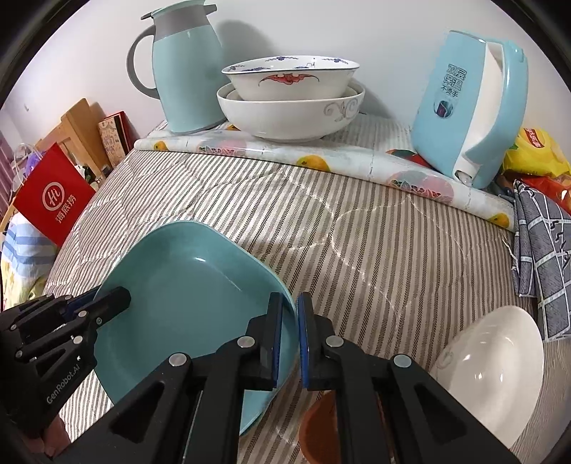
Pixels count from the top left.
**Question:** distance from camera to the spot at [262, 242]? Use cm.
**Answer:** Maybe 19.9 cm.

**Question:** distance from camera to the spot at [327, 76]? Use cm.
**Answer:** Maybe 17.9 cm.

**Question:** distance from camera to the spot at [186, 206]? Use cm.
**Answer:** Maybe 23.0 cm.

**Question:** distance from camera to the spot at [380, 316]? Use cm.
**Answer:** Maybe 15.8 cm.

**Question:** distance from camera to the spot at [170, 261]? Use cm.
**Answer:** Maybe 15.5 cm.

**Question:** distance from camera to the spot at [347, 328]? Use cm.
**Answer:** Maybe 15.6 cm.

